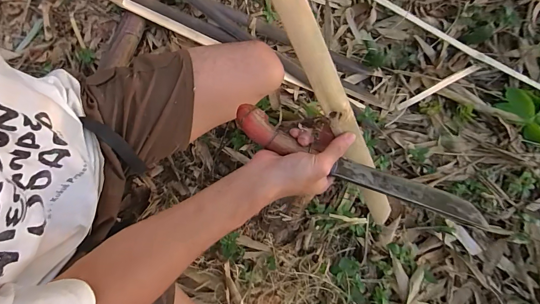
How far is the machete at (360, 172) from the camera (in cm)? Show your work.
Endpoints: (237, 117), (487, 228)
Real size ≈ 35.4 cm
Size in pixels = √((487 - 237)² + (228 - 117)²) = 274 px
Focal length ≈ 320 px
Distance = focal length × real size / size in pixels = 320 × 35.4 / 274 = 41.3 cm
